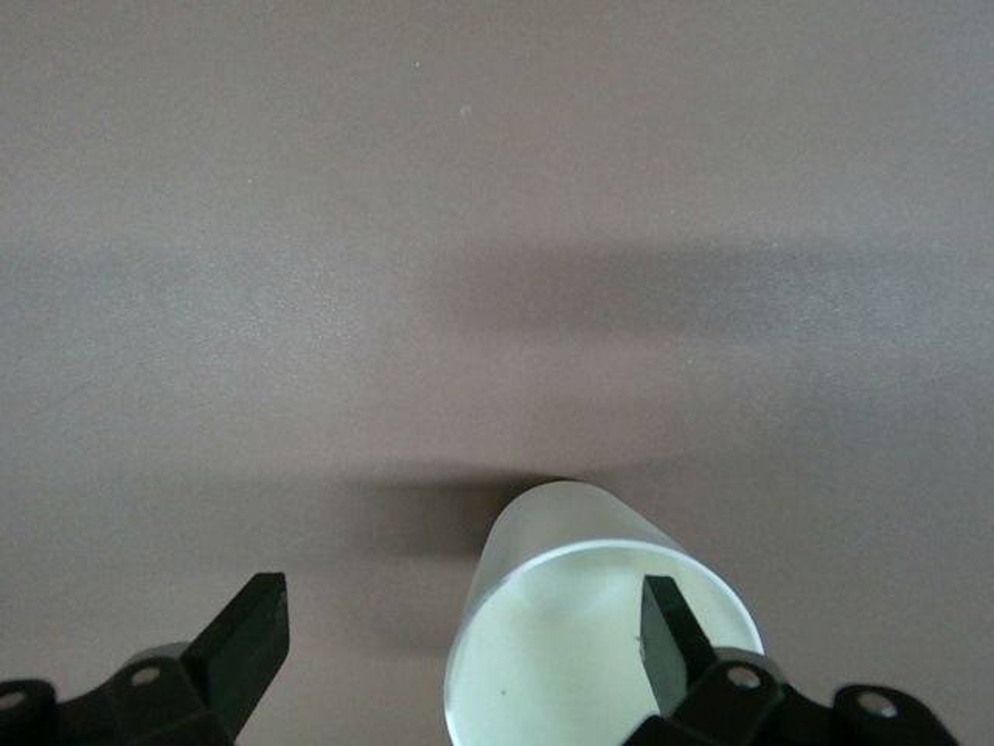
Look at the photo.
How far off is the cup from the hand's fingertips? Answer in a sentence.
Answer: The separation between the fingertips and the cup measures 2.0 in.
